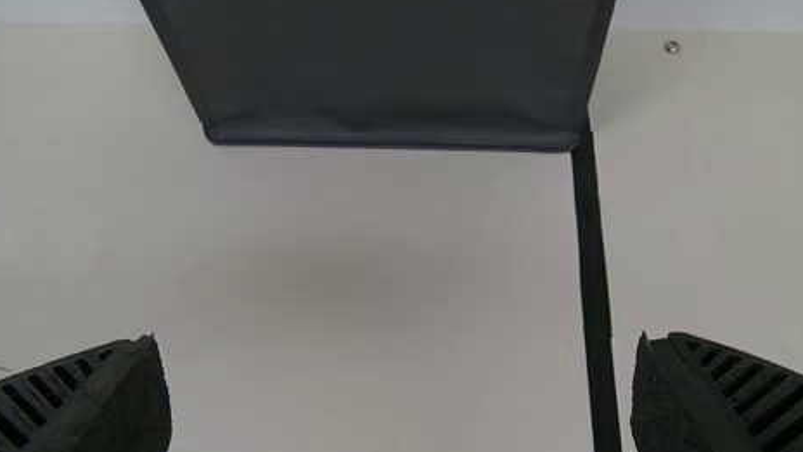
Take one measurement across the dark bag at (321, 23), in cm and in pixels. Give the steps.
Real span ≈ 29.4 cm
Endpoints: (153, 23), (608, 23)
Span in pixels = 608 − 153 = 455 px
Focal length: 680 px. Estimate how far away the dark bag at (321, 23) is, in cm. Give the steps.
Distance = focal length × real span ÷ span in pixels = 680 × 29.4 ÷ 455 = 43.9 cm
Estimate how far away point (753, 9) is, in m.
0.586
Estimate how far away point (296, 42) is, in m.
0.451
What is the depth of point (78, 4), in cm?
57.1
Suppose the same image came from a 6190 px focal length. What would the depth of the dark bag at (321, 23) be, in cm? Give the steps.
Distance = focal length × real span ÷ span in pixels = 6190 × 29.4 ÷ 455 = 400.0 cm
